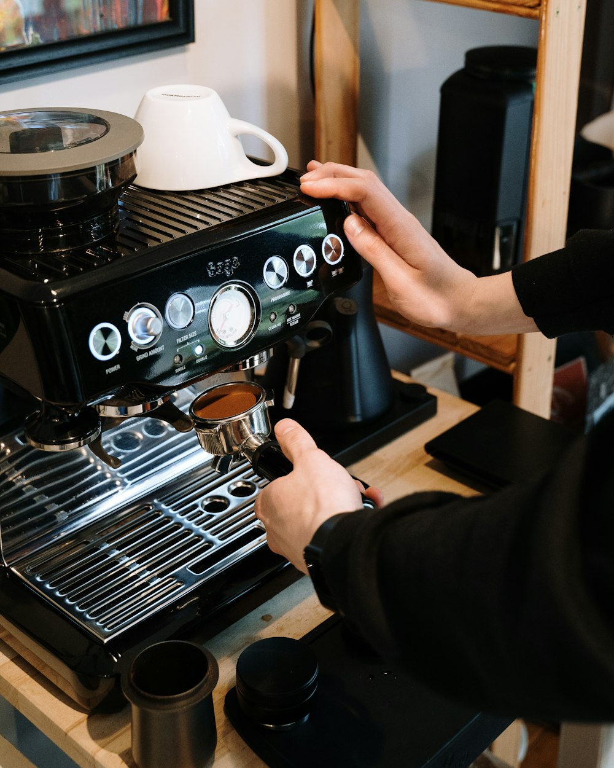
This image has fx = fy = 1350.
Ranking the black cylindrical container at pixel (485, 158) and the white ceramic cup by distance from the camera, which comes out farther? the black cylindrical container
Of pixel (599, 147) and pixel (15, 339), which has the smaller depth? pixel (15, 339)
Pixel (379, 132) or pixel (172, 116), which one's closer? pixel (172, 116)
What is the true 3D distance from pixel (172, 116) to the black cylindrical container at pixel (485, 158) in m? roughly 0.49 metres
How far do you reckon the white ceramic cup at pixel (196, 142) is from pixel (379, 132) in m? roughly 0.59 metres
